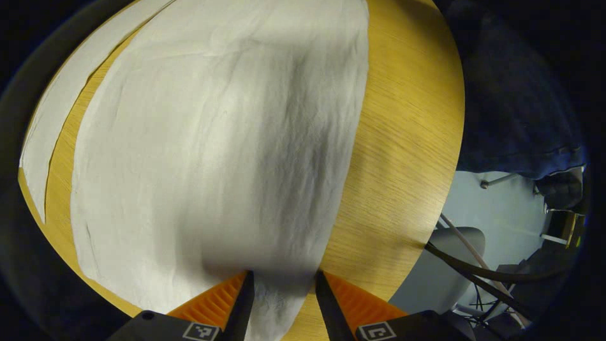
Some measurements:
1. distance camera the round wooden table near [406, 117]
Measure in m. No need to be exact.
about 0.13 m
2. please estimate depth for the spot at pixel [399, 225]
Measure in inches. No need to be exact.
about 5 in
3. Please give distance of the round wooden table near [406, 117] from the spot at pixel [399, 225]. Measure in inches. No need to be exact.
about 4 in
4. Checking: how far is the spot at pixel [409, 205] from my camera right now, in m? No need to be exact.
about 0.14 m
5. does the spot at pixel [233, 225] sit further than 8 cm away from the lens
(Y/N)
Y
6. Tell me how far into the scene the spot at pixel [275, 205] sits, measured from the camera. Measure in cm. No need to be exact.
about 12 cm
